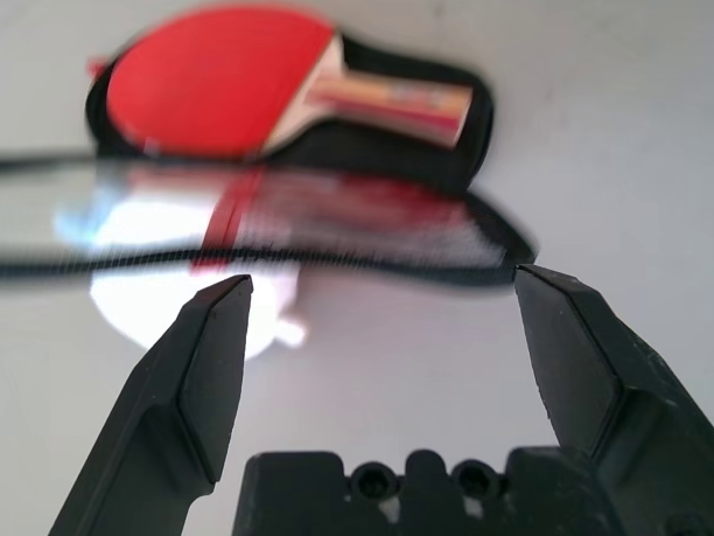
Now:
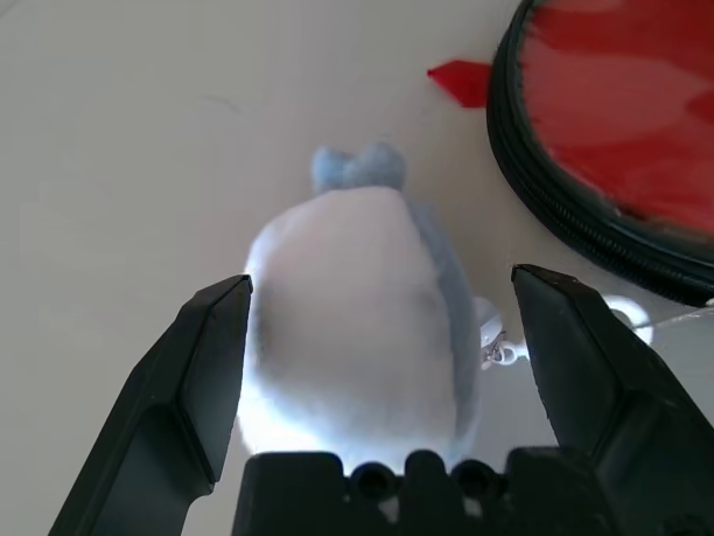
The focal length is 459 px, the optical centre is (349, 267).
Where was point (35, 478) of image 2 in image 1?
[0, 406]
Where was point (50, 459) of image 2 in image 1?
[12, 392]
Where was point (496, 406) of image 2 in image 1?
[348, 316]
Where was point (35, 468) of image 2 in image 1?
out of view
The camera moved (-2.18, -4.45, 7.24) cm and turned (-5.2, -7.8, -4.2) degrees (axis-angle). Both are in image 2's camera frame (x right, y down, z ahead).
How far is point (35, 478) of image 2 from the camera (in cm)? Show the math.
Match in image 1: (0, 406)
Lens distortion: small
Corrected for the turn = (0, 406) rotated by (5.2, 7.8, 4.2) degrees = (89, 331)
Shift in y = 331 − 478 = -147 px
Pixels from centre = 331 − 267 = 64 px
Depth = (focal length × move down − pixels from centre × move ahead) / shift = (459 × (-4.45) − 64 × 7.24) / (-147) = (-2042.55 − 463.36) / (-147) = -2505.91 / (-147) = 17.0 cm
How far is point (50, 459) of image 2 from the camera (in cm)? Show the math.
Match in image 1: (12, 392)
Lens distortion: small
Corrected for the turn = (12, 392) rotated by (5.2, 7.8, 4.2) degrees = (99, 320)
Shift in y = 320 − 459 = -139 px
Pixels from centre = 320 − 267 = 53 px
Depth = (focal length × move down − pixels from centre × move ahead) / shift = (459 × (-4.45) − 53 × 7.24) / (-139) = (-2042.55 − 383.72) / (-139) = -2426.27 / (-139) = 17.5 cm
